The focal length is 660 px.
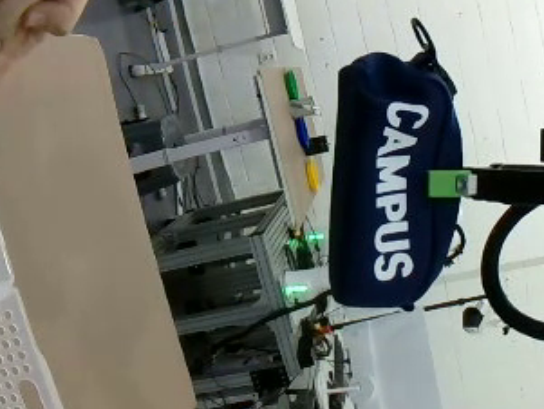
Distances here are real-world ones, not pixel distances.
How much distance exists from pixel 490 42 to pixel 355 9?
729mm

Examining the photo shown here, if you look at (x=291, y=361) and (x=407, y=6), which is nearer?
(x=291, y=361)

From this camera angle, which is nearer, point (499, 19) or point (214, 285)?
point (214, 285)

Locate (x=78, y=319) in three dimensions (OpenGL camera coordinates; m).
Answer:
(-0.211, -0.119, -0.684)

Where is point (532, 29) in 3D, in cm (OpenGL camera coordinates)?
(133.9, 95.3, -319.3)

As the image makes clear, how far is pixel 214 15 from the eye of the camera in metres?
3.503

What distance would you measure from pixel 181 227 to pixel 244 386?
675 mm

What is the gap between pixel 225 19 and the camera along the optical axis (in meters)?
3.497

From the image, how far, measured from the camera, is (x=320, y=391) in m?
2.191

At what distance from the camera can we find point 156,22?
3.470m

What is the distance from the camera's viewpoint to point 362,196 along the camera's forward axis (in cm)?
56.0

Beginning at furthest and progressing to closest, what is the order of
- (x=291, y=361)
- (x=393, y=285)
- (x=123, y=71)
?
(x=123, y=71) > (x=291, y=361) > (x=393, y=285)

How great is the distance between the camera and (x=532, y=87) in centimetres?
326.3

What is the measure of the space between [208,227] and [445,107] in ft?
6.442

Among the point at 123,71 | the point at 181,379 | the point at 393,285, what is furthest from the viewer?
the point at 123,71

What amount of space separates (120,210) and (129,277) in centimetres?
8.9

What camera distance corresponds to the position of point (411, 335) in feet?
6.956

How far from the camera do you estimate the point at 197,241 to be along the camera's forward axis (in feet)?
7.920

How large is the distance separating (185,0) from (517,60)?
1814 millimetres

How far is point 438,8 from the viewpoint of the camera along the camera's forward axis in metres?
3.269

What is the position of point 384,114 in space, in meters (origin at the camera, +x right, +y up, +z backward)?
(0.092, 0.076, -0.539)

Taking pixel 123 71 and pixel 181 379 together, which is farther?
pixel 123 71

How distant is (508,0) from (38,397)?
3263 mm
